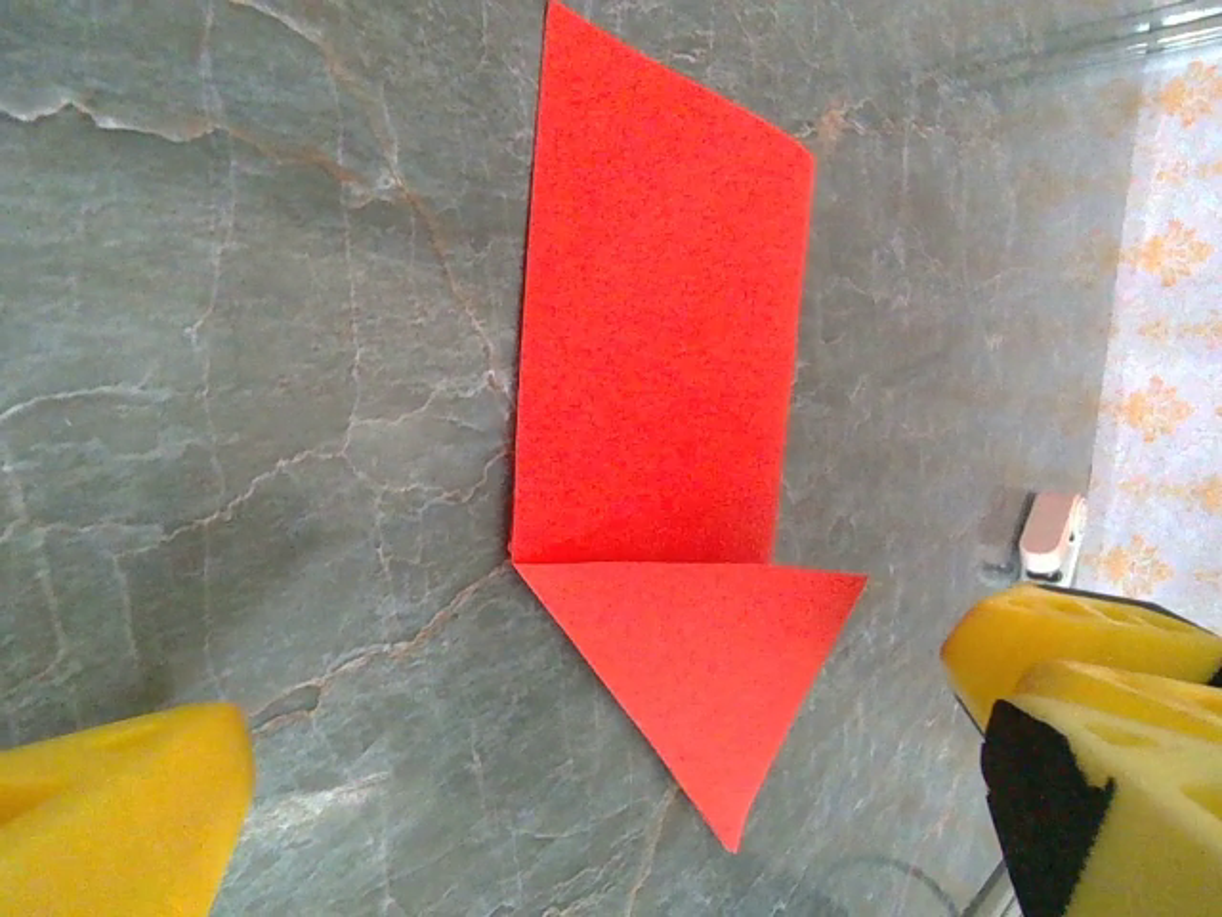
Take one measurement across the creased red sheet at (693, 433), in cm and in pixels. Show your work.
Real size ~ 16.6 cm
Edges: (675, 775), (711, 92)
Size in pixels = sqrt((711 - 675)**2 + (775 - 92)**2) = 684 px
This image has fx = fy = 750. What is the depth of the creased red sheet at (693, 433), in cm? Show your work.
Distance = focal length * real size / size in pixels = 750 * 16.6 / 684 = 18.2 cm
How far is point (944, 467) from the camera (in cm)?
33.6
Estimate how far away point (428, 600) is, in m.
0.130
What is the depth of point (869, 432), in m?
0.268
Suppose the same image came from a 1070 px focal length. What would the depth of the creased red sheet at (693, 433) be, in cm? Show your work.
Distance = focal length * real size / size in pixels = 1070 * 16.6 / 684 = 26.0 cm
